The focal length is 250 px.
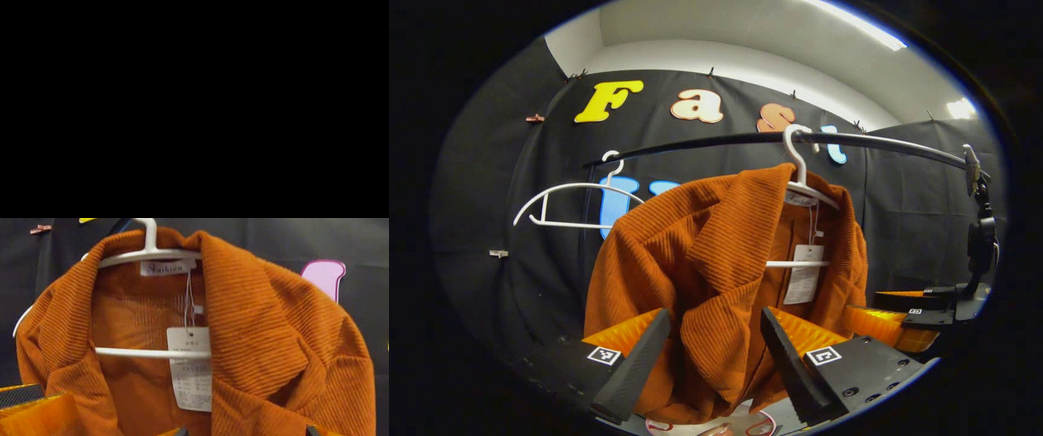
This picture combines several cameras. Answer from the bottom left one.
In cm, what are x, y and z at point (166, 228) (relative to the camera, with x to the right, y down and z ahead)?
(-2.9, -9.9, 20.1)

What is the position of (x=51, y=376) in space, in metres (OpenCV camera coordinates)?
(-0.145, 0.054, 0.204)

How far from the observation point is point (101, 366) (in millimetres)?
231

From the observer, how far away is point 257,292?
0.18m

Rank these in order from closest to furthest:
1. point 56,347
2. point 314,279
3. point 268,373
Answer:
point 268,373, point 56,347, point 314,279

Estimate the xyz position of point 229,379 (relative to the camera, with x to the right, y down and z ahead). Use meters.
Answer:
(0.025, 0.044, 0.173)

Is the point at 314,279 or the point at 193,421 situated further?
the point at 314,279

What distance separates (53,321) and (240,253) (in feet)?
0.61

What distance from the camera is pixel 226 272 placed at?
174 millimetres

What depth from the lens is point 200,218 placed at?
0.72 metres

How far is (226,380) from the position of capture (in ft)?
0.57

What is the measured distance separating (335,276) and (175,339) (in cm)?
58.3

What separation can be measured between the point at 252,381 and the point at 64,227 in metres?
1.12

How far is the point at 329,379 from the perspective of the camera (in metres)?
0.17

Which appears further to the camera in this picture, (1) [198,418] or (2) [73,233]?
(2) [73,233]

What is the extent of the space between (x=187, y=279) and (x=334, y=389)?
172 millimetres

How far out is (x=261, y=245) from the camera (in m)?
0.67

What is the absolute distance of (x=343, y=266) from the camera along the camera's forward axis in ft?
1.91

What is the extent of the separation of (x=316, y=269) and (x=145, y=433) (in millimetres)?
636

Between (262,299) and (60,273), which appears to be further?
(60,273)

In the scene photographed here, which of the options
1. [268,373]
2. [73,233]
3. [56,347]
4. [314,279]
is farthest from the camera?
[73,233]

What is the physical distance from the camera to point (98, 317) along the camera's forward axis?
0.23m

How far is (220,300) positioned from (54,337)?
0.535 ft
